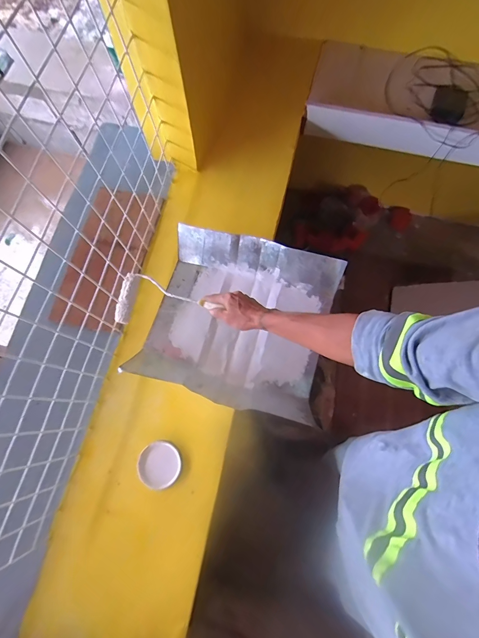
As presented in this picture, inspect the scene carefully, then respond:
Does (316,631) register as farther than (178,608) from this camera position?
Yes

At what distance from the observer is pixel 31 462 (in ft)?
1.751

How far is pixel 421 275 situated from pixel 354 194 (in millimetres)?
570

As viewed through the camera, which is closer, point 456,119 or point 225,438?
point 225,438

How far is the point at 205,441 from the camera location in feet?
2.355

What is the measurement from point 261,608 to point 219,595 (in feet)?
0.447

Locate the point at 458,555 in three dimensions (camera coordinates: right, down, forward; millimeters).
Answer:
(201, 218, 287)

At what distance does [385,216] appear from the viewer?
1593 millimetres

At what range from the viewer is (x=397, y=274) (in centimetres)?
168.5

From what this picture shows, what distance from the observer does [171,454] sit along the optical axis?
66.6 cm

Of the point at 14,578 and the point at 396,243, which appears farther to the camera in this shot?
the point at 396,243

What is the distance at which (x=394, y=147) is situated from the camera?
0.957 m

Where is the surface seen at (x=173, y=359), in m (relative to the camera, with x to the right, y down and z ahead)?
(-0.149, 0.092, 0.711)

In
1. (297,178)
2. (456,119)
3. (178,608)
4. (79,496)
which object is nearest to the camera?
(178,608)

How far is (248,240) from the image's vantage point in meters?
0.722

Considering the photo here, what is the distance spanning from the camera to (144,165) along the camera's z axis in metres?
0.688

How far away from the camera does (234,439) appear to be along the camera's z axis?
4.093 feet

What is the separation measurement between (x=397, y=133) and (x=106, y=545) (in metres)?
1.252

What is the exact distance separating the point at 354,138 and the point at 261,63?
16.13 inches

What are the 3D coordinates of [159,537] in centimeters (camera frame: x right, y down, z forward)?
(-16.0, 43.6, 62.2)

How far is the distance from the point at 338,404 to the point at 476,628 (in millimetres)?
1002

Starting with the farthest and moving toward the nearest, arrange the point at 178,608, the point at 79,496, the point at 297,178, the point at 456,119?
1. the point at 297,178
2. the point at 456,119
3. the point at 79,496
4. the point at 178,608

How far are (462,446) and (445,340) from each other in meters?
0.141
